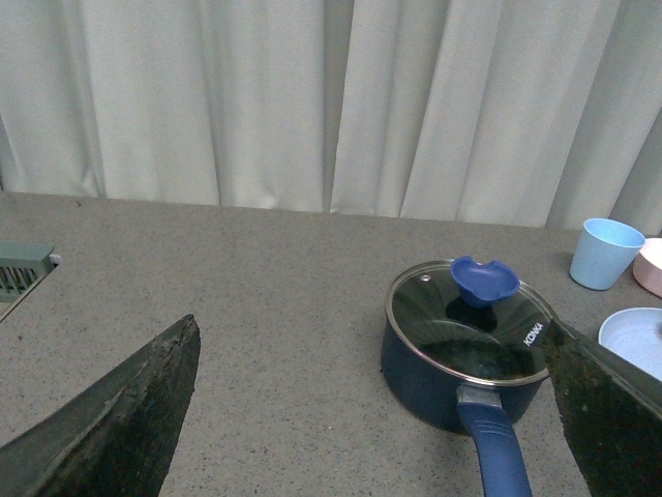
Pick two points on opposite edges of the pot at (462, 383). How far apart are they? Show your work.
Physical size: about 14.2 cm
Opposite edges: (382, 367), (538, 386)
Apparent size = sqrt((538 - 382)^2 + (386 - 367)^2) = 157 px
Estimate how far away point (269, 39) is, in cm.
58.1
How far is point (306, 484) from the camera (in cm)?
33.8
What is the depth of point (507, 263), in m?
0.637
